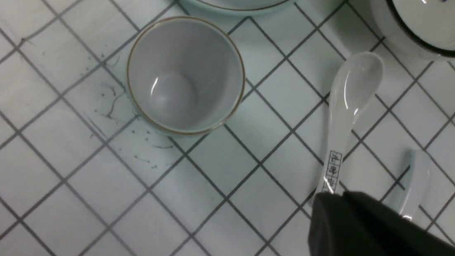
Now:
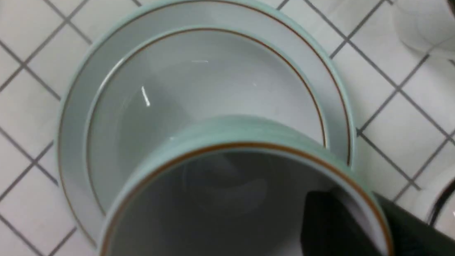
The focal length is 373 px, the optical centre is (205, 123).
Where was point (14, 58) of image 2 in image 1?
out of view
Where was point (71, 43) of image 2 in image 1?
out of view
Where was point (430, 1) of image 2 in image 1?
out of view
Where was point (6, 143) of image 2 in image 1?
out of view
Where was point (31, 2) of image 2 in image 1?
out of view
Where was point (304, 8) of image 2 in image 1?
out of view
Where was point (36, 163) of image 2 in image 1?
out of view
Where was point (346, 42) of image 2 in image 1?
out of view
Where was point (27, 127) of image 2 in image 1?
out of view
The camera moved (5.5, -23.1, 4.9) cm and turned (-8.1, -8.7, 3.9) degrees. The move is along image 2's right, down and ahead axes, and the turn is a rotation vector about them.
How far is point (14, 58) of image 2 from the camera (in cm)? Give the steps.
In image 1: out of view, so can't triangulate
Depth ≈ 24.2 cm
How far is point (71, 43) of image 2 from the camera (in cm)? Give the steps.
In image 1: out of view, so can't triangulate
Depth ≈ 24.3 cm
